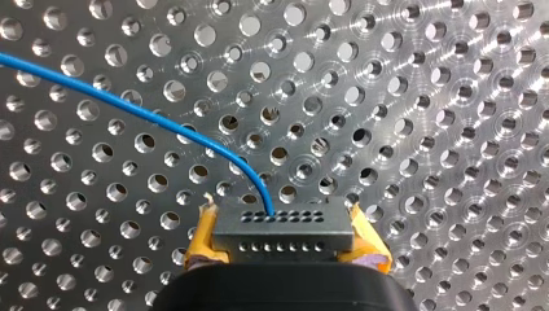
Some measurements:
From where this photo was taken, how far away is the perforated table at column 421, row 97? No need to be exact.
approx. 7 inches

Calculate the distance from the point at column 146, row 214 to the point at column 369, row 264. No need to be exact.
approx. 5 inches

Tell me how far into the scene the point at column 146, row 214 sits, measured from the camera. No need to be exact.
approx. 8 inches

What's the z-distance of the point at column 336, row 13 from the camera? No need to be exact.
approx. 7 inches

Depth to the point at column 452, row 275, please. No need to be exact.
approx. 8 inches

Tell me whether the point at column 369, row 264 is closer to the camera than the point at column 42, row 112. (yes/no)
yes

depth of the point at column 34, row 58
No need to be exact.
approx. 7 inches

How far is the point at column 200, row 250 from where the picture was taken? No need to be exact.
approx. 5 inches

